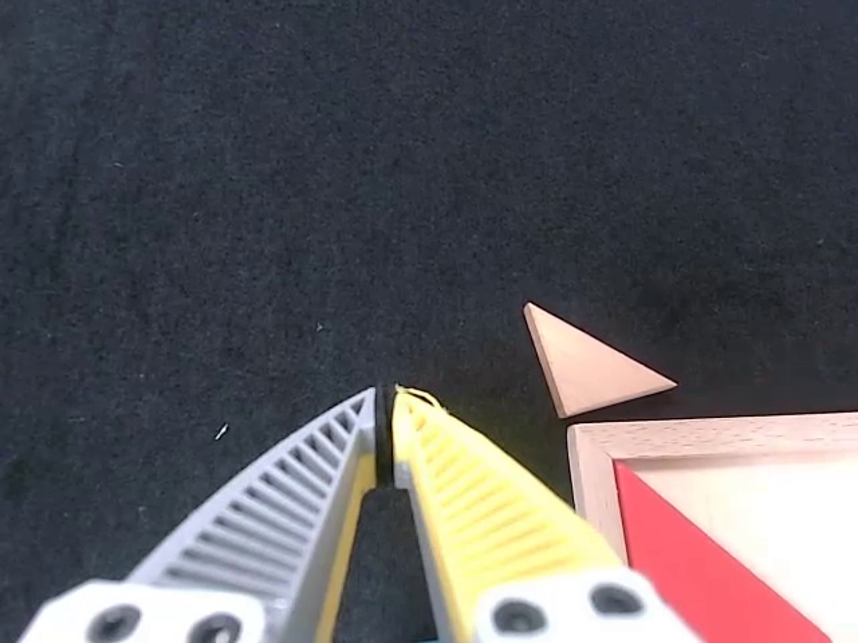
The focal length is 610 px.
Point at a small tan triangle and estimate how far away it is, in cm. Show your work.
Position in the image: (591, 375)
Endpoints: (562, 415), (602, 343)
Span in the image = √((602 − 562)² + (415 − 343)²) = 82 px
Actual span ≈ 2.4 cm
Distance from the camera = focal length × actual span ÷ span in the image = 610 × 2.4 ÷ 82 = 17.9 cm
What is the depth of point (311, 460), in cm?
11.0
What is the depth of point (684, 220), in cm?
20.0
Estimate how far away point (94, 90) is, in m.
0.204
